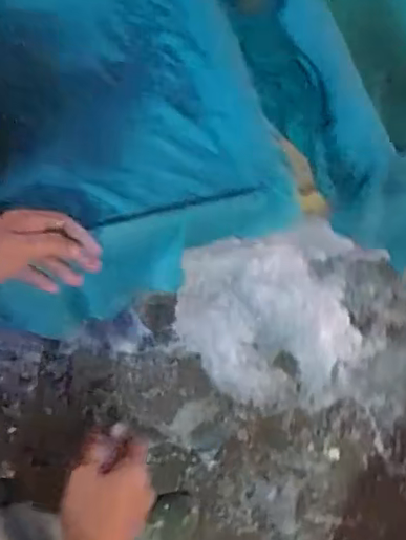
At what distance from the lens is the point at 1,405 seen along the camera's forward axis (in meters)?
1.434

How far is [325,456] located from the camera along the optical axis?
145.3 cm

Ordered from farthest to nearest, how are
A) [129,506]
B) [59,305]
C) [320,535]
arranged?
[320,535], [59,305], [129,506]

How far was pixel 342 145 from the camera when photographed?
2.995 feet

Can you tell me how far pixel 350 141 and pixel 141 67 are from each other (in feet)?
1.084

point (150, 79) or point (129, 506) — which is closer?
point (129, 506)

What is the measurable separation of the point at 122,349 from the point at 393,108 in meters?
0.836

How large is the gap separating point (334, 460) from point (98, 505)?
103.5cm

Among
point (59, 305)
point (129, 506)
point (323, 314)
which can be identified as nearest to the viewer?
point (129, 506)

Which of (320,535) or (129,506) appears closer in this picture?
(129,506)

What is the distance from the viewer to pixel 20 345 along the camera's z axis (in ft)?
4.896

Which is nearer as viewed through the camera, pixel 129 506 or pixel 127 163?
pixel 129 506

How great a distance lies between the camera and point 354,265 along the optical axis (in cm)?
161.2

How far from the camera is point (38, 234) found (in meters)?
0.540

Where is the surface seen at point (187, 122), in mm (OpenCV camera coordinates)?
(-24, -217, 915)

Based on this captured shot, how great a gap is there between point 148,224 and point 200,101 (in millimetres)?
244

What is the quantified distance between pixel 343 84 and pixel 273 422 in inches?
32.25

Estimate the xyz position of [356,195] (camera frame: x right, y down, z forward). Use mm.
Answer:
(235, -115, 987)

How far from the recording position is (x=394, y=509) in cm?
142.3

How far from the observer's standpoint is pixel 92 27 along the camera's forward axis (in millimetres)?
943

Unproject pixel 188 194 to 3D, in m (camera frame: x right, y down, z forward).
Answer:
(-0.021, -0.105, 0.865)

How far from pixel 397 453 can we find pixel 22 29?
47.29 inches

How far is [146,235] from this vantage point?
2.665ft
